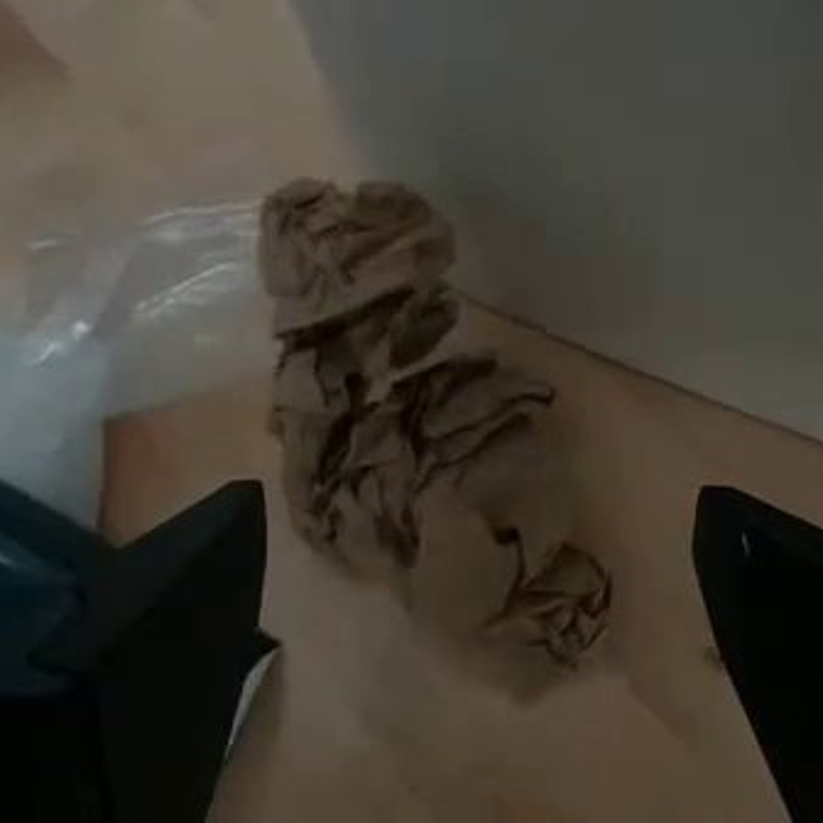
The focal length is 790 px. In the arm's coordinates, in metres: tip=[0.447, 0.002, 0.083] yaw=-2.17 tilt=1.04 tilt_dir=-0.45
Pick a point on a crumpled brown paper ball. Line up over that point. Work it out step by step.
Crumpled brown paper ball: at (402, 407)
Going straight down, the gripper lands at: (532, 663)
Gap right in the picture: about -0.016 m
Gap up in the picture: about 0.035 m
Picture right, in the arm's axes = (cos(yaw), sin(yaw)) = (cos(-2.17), sin(-2.17)) = (-0.564, -0.826)
Picture up, in the arm's axes = (-sin(yaw), cos(yaw)) = (0.826, -0.564)
Move = gap right * picture right + gap up * picture up = -0.016 * (-0.564, -0.826) + 0.035 * (0.826, -0.564) = (0.038, -0.007) m
Goal = tip + move = (0.447, 0.002) + (0.038, -0.007) = (0.485, -0.005) m
Distance to move = sqrt(0.038^2 + (-0.007)^2) = 0.039 m
Lined up already (within 0.02 m)? 0.039 >= 0.02, so no
